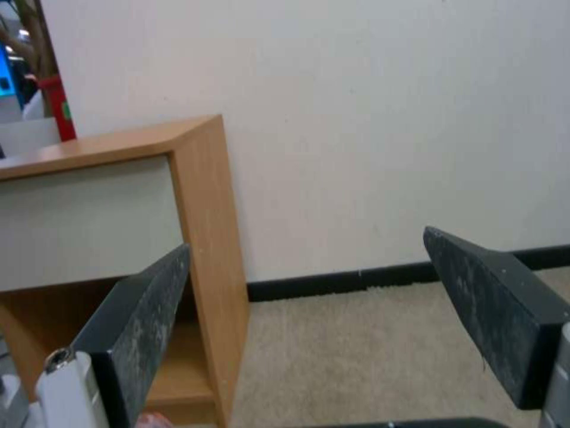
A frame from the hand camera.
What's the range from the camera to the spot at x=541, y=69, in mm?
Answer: Roughly 751 mm from the viewpoint.
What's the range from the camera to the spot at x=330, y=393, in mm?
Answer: Roughly 628 mm from the viewpoint.
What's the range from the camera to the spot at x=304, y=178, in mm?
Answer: Roughly 842 mm from the viewpoint.
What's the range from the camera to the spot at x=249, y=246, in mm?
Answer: Roughly 906 mm from the viewpoint.
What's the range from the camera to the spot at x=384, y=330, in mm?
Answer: Roughly 755 mm from the viewpoint.
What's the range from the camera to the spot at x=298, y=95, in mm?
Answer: Roughly 774 mm from the viewpoint.
